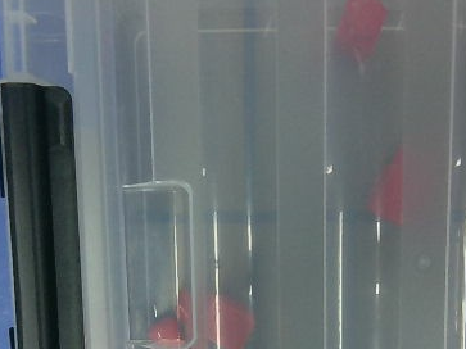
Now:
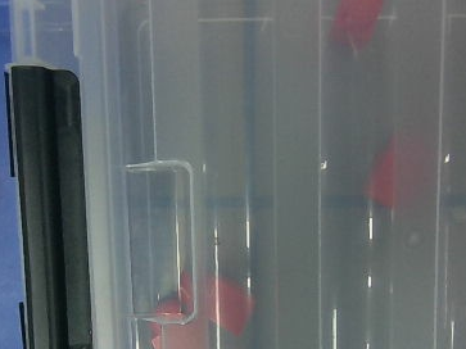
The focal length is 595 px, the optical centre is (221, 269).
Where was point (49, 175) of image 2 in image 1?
[40, 196]
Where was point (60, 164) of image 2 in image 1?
[52, 185]
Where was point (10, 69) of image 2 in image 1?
[0, 86]
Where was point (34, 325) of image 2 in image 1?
out of view
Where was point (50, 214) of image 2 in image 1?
[41, 237]
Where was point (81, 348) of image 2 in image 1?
out of view
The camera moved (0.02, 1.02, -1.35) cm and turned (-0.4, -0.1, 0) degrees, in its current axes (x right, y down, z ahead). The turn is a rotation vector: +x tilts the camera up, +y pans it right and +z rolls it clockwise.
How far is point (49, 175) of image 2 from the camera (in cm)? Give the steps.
Same point in image 1: (40, 196)
Lens distortion: small
Without the rotation = (40, 196) rotated by (0.4, 0.1, 0) degrees = (41, 192)
Shift in y = 192 - 175 = 17 px
Pixels from centre = 192 - 269 = -77 px
Depth = (focal length * move down - pixels from centre * move ahead) / shift = (595 * 1.02 - (-77) * (-1.35)) / 17 = (606.9 - 103.95) / 17 = 502.95 / 17 = 29.6 cm
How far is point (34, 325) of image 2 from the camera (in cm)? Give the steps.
Same point in image 1: out of view, so can't triangulate
Depth ~ 30.5 cm
